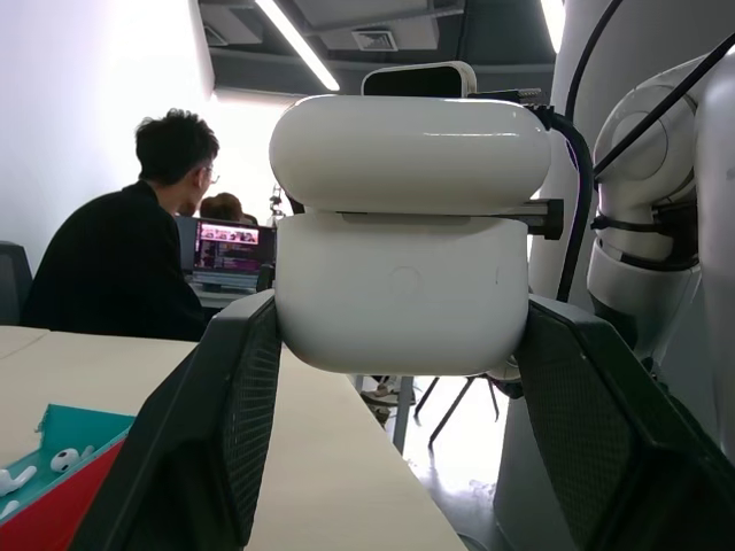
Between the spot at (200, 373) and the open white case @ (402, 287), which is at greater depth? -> open white case @ (402, 287)
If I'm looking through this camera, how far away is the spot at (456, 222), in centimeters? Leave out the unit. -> 8.6
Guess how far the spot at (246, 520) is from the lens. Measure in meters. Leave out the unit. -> 0.069
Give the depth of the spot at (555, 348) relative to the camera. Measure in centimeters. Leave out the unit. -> 7.9
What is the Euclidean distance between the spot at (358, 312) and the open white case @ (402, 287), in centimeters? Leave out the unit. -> 1.0
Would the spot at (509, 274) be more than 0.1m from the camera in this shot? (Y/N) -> N
